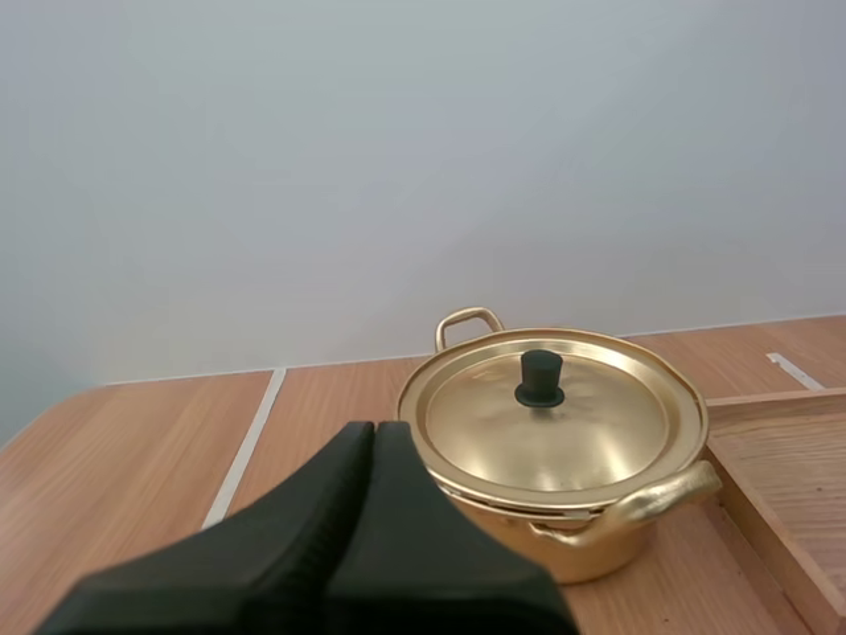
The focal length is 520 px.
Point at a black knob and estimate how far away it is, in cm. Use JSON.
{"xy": [538, 390], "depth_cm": 28.2}
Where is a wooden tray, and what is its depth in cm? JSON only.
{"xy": [776, 446], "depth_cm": 33.2}
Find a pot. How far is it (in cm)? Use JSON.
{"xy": [562, 435], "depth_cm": 26.2}
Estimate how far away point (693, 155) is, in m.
0.43
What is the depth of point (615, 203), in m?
0.45
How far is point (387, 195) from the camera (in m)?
0.44
